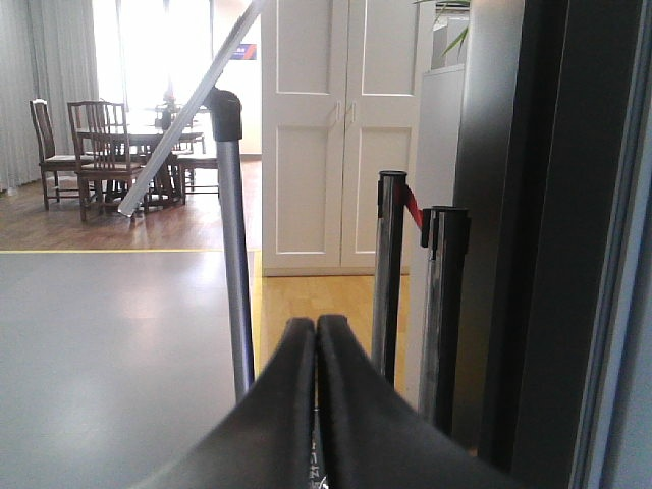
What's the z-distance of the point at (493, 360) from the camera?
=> I'd say 14 inches.
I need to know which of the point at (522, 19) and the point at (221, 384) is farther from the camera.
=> The point at (221, 384), I'd say.
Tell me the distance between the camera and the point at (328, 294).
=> 115 inches or so.
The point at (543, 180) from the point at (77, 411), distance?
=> 76 inches
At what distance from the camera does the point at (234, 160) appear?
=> Close to 22 inches.
